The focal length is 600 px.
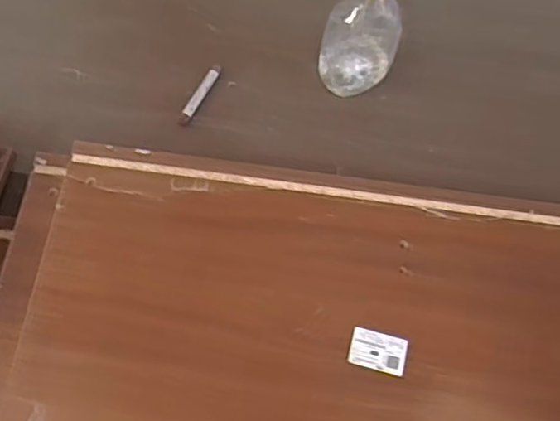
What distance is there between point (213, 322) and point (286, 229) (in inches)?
5.49

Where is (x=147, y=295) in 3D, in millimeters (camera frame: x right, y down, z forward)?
(-153, 98, 691)

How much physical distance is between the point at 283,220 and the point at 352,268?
0.100m

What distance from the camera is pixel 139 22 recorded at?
0.874 meters

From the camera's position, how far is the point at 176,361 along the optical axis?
68.4 centimetres

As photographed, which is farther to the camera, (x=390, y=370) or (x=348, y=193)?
(x=348, y=193)

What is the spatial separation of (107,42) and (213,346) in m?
0.466

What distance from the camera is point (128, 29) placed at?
0.869m

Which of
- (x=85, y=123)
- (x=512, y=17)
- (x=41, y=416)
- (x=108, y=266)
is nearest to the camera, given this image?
(x=41, y=416)

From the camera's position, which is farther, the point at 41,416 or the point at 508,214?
the point at 508,214

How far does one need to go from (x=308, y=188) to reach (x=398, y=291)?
162 mm

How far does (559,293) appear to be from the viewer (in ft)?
2.295

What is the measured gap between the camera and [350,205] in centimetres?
71.9

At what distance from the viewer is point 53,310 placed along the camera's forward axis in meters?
0.661

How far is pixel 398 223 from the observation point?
71.1 centimetres

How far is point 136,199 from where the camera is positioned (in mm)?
707

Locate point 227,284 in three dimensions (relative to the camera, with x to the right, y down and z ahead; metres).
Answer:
(-0.062, 0.088, 0.707)

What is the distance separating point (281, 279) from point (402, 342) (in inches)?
6.12

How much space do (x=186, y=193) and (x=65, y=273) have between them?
0.541 feet

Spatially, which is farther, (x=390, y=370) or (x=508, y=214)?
(x=508, y=214)

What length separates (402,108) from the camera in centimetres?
87.0

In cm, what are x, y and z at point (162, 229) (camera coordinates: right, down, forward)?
(-13.9, 2.3, 70.8)

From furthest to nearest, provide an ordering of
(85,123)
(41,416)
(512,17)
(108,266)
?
1. (512,17)
2. (85,123)
3. (108,266)
4. (41,416)
